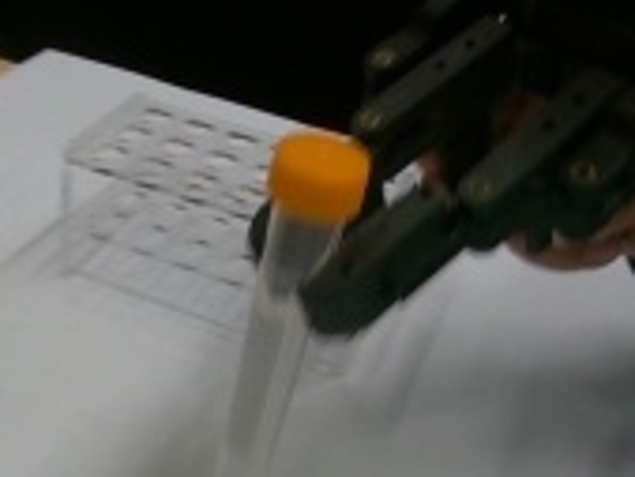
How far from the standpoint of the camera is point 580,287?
1.612 ft

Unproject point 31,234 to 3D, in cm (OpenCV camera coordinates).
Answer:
(-15.9, -0.2, 43.9)

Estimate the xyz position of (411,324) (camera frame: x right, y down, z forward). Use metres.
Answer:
(0.047, 0.046, 0.433)

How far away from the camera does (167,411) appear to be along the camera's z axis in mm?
346

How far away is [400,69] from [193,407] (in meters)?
0.185

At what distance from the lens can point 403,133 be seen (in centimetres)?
22.4

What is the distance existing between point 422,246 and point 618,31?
0.234ft

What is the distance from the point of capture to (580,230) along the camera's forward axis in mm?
202

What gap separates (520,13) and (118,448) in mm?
218

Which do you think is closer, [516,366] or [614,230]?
[614,230]

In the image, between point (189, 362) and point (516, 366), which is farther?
point (516, 366)

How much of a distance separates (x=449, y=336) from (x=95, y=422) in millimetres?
189

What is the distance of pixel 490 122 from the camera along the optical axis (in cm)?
24.7

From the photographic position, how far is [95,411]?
13.31 inches

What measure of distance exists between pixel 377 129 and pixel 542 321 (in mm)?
269

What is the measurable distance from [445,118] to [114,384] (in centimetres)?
20.1

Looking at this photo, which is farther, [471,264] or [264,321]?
[471,264]

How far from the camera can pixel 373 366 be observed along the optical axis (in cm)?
39.8

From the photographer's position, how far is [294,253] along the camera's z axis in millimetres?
187

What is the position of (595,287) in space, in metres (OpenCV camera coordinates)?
(0.156, 0.030, 0.494)

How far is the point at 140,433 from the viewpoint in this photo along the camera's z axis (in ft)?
1.094

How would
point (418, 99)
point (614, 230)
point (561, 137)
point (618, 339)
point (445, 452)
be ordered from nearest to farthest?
point (561, 137), point (418, 99), point (614, 230), point (445, 452), point (618, 339)

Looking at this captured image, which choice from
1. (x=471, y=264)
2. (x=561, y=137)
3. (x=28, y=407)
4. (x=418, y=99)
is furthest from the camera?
(x=471, y=264)
